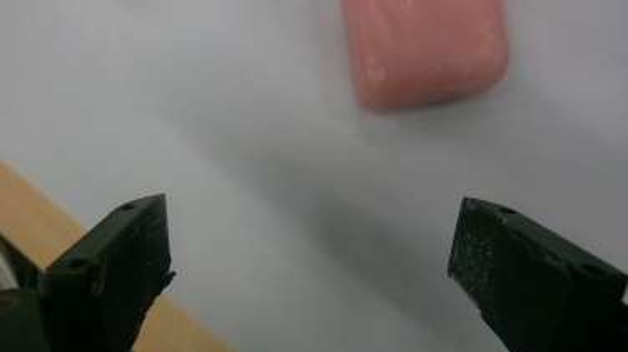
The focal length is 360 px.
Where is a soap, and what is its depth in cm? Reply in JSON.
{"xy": [425, 50], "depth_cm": 12.7}
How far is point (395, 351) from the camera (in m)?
0.161
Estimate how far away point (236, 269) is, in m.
0.172
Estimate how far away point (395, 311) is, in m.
0.160
